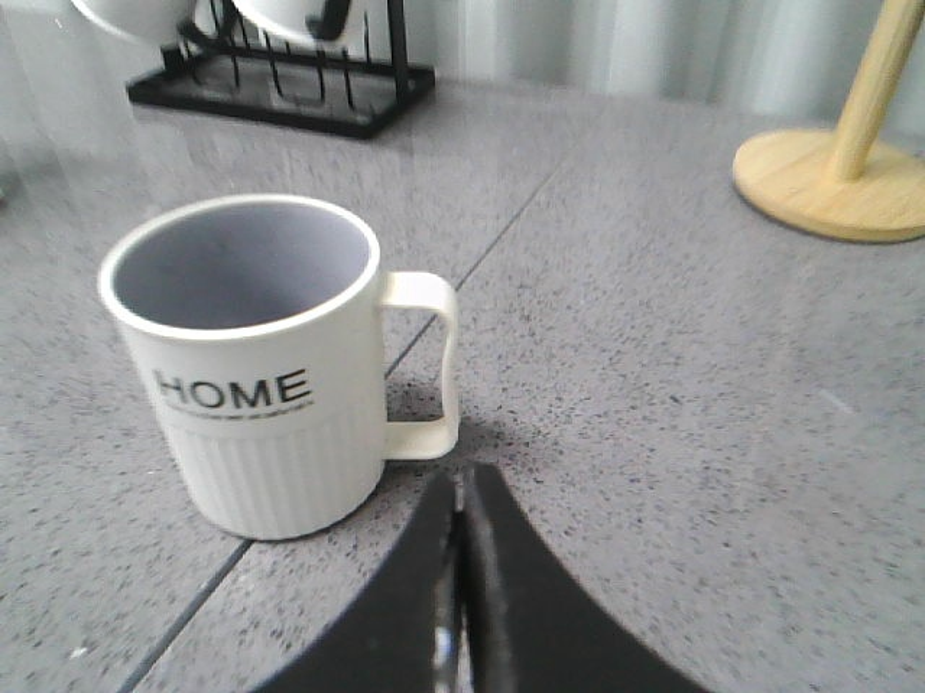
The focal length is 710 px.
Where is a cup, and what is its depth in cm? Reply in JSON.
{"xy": [246, 299], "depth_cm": 26.1}
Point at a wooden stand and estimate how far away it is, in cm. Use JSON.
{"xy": [840, 184], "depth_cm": 44.0}
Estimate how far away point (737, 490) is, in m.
0.269
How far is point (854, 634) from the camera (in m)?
0.224
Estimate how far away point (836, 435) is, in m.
0.292
